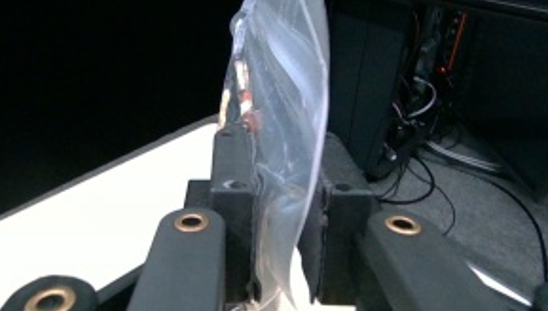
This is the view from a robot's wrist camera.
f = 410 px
From the lens, point [484, 27] is about 1.59 metres away.
From the lens, point [110, 103] is about 1.15 metres away.
From the lens, point [366, 29] is about 1.29 metres away.
